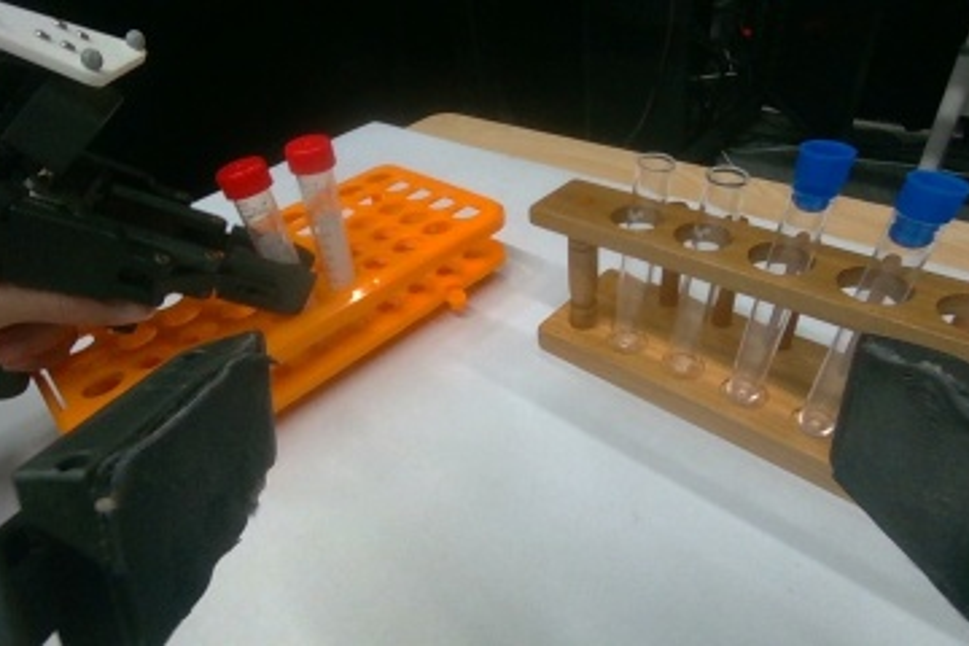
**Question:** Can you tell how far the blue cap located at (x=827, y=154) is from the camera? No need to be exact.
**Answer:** Looks like 19 centimetres.

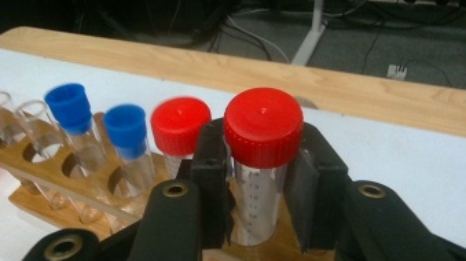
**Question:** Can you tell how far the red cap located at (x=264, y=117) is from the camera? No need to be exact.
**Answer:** Looks like 8 centimetres.

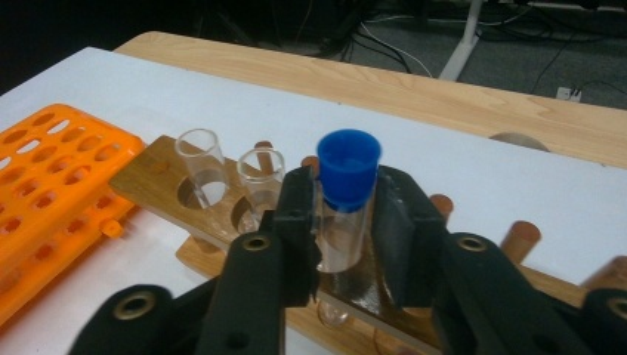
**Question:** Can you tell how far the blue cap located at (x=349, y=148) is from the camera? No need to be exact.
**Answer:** Looks like 7 centimetres.

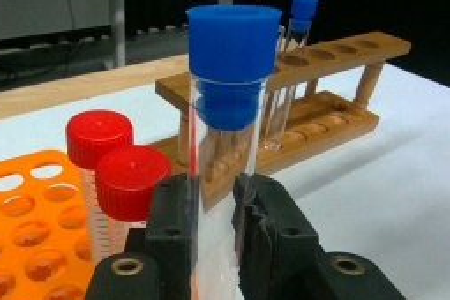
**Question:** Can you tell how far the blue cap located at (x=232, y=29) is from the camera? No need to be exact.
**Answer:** Looks like 5 centimetres.

